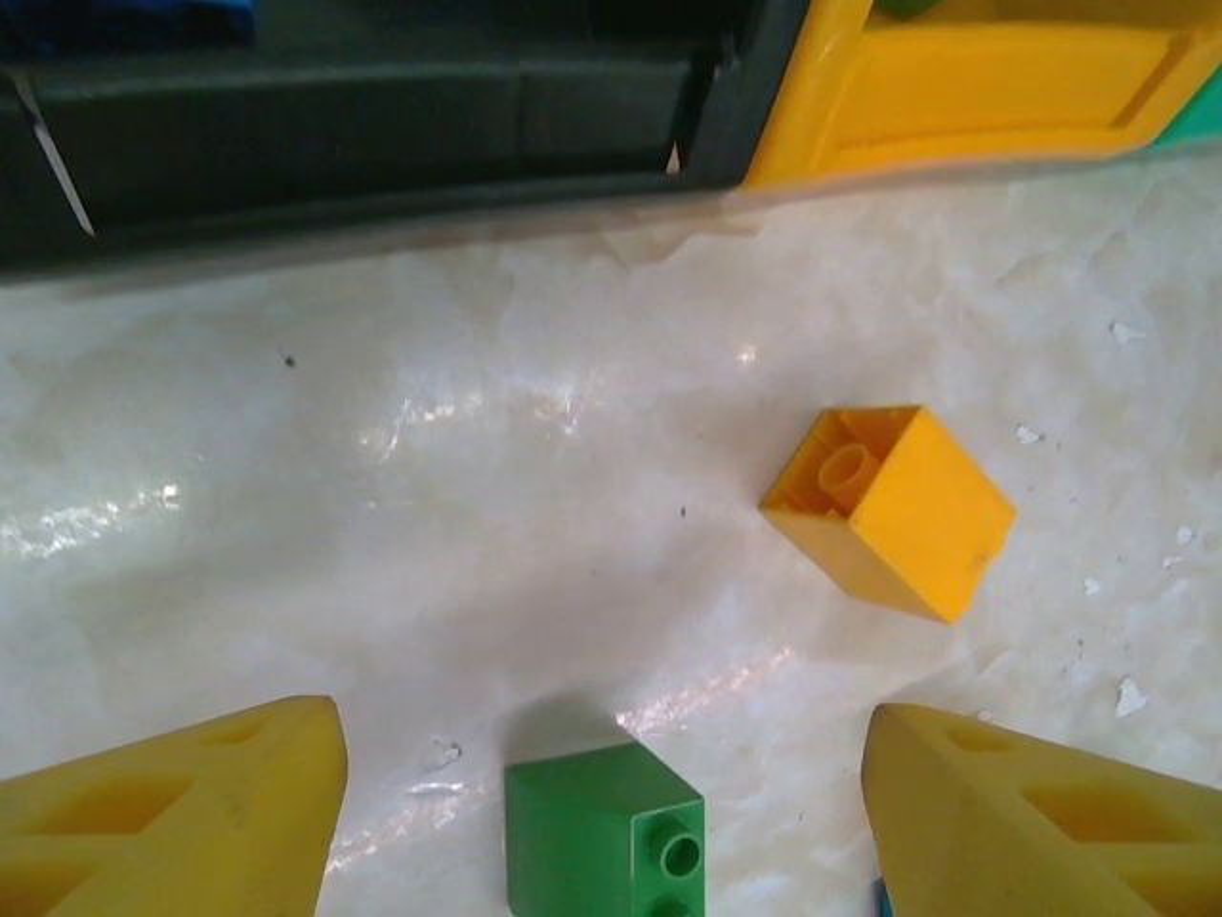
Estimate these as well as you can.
If this photo were flipped vertically, which side of the orange brick near (888, 512) would the worktop near (480, 480) appear on, left or right?
1: left 2: right
1
Which is nearer the right edge of the frame, the orange brick near (888, 512) or the worktop near (480, 480)?
1: the worktop 2: the orange brick
2
If the photo is trimmed a little at a time from the top, which of the worktop near (480, 480) or the green brick near (602, 831) gets cut off first?
1: the worktop 2: the green brick
1
